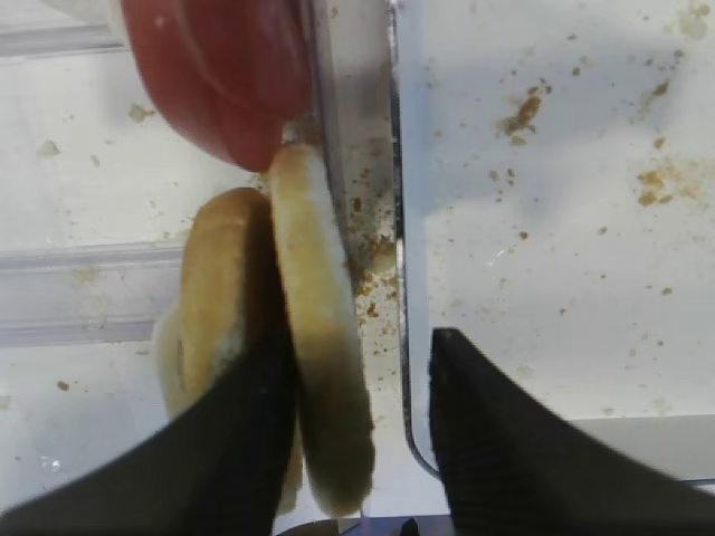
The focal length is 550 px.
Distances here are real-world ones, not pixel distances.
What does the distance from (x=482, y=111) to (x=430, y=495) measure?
163mm

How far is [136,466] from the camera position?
0.222 ft

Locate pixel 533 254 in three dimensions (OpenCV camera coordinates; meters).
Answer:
(0.061, 0.004, 0.190)

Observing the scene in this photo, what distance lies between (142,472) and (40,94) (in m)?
0.154

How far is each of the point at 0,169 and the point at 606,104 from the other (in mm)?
199

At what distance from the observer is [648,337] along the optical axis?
201mm

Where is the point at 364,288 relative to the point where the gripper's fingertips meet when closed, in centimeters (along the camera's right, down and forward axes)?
(0.1, -1.1, 7.9)

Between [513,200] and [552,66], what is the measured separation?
0.142ft

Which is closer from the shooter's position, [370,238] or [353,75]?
[353,75]

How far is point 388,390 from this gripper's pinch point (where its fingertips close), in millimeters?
100

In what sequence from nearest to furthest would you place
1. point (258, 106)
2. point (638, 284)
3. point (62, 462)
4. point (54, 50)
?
point (258, 106) → point (54, 50) → point (638, 284) → point (62, 462)

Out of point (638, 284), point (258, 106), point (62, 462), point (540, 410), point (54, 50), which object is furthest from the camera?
point (62, 462)

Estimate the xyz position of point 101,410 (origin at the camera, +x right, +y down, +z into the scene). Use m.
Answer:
(-0.104, 0.068, 0.223)

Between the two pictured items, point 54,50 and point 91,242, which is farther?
point 91,242

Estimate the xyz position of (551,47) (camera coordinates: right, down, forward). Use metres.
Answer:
(0.058, -0.058, 0.165)

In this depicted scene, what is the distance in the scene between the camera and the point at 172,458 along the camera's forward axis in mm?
70

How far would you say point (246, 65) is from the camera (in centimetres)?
10.2

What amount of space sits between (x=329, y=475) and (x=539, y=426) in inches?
1.92

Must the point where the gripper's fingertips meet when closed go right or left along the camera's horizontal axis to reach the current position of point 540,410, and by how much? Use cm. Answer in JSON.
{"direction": "right", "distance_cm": 2.7}

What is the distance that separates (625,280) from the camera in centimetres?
19.3

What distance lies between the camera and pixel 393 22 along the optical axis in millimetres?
163

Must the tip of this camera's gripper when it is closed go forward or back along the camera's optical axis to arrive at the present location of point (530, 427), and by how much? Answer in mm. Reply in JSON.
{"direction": "back", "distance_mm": 43}

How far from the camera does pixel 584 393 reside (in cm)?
21.1

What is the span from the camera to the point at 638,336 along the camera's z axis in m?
0.201

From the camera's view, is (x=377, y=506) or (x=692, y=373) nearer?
(x=692, y=373)

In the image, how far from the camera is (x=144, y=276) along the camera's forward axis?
0.655 feet

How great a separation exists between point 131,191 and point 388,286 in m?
0.095
